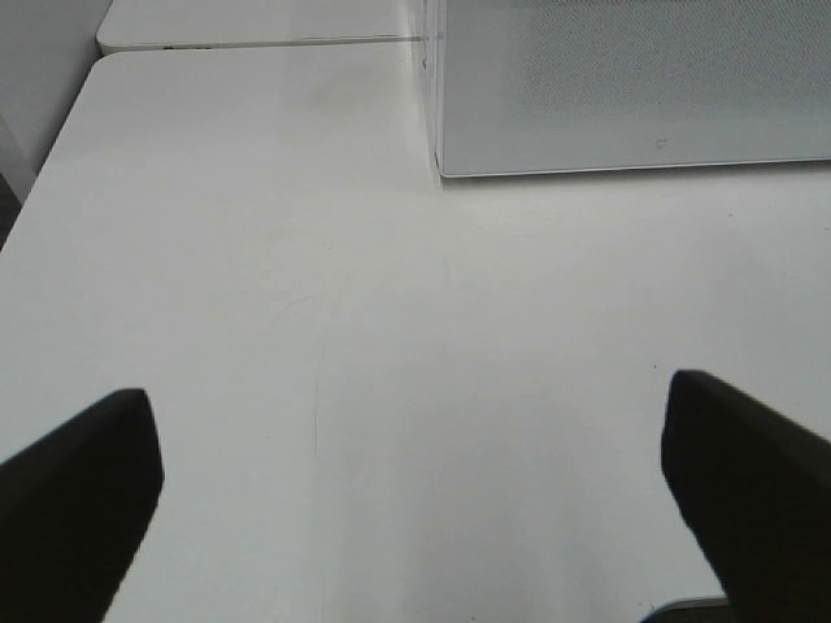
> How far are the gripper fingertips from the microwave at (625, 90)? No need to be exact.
42 cm
